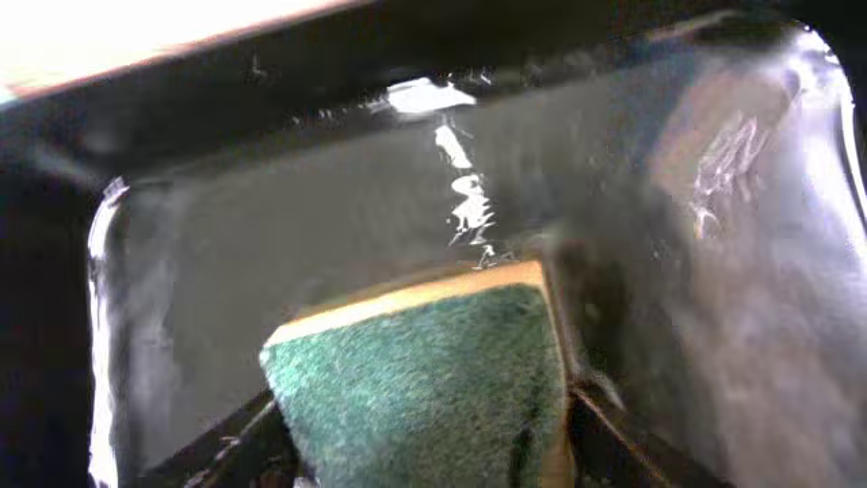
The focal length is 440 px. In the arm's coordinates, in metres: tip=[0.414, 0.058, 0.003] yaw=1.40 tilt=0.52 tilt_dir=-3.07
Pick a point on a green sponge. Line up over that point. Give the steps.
Green sponge: pixel (421, 366)
Going straight down, the gripper lands at: (428, 403)
Gap right in the picture ≈ 0.002 m
Gap up in the picture ≈ 0.012 m
Picture right, in the arm's axes = (cos(yaw), sin(yaw)) = (cos(1.40), sin(1.40)) = (0.170, 0.985)
Picture up, in the arm's axes = (-sin(yaw), cos(yaw)) = (-0.985, 0.170)
Move = gap right × picture right + gap up × picture up = 0.002 × (0.170, 0.985) + 0.012 × (-0.985, 0.170) = (-0.011, 0.004) m
Goal = tip + move = (0.414, 0.058) + (-0.011, 0.004) = (0.403, 0.062) m
Length of the move = √((-0.011)² + 0.004²) = 0.012 m
Lined up before moving (within 0.02 m)? 0.012 < 0.02, so yes
